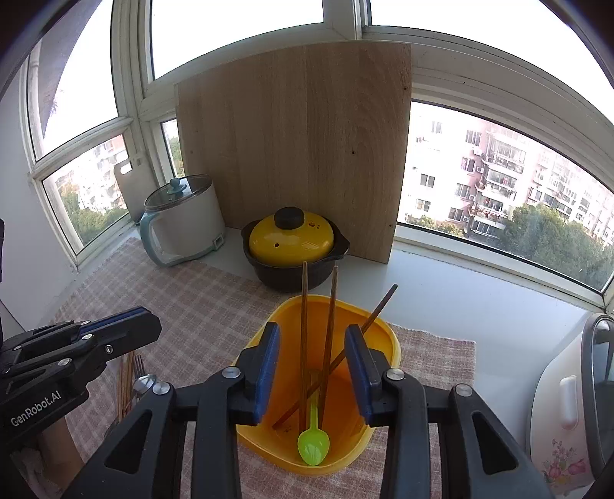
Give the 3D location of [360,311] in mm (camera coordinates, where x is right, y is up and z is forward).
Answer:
(45, -39, 205)

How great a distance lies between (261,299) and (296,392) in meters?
0.175

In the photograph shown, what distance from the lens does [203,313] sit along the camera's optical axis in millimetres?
381

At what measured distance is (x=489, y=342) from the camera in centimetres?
29.9

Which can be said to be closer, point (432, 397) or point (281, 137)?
point (432, 397)

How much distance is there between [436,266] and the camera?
0.444 metres

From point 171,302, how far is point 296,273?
10.20 inches

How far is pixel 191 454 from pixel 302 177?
48.8cm

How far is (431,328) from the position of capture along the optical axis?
33.7 centimetres

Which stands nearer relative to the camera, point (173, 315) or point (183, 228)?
point (173, 315)

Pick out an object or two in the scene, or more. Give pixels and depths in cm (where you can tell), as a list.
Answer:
- yellow-lidded black pot [294,246]: 36.0 cm
- leaning wooden board [299,146]: 39.1 cm
- white electric kettle [182,221]: 42.7 cm
- white appliance [568,407]
- green spoon [314,445]: 14.2 cm
- yellow tub [392,347]: 17.7 cm

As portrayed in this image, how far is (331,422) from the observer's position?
0.244m

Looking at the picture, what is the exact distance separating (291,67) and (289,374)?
0.475m

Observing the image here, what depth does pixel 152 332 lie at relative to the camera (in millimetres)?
114

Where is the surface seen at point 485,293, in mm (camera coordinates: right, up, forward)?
(356, -54, 380)

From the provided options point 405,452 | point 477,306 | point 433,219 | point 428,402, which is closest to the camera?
point 405,452

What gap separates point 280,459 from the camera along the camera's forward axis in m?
0.115

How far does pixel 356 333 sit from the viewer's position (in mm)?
107
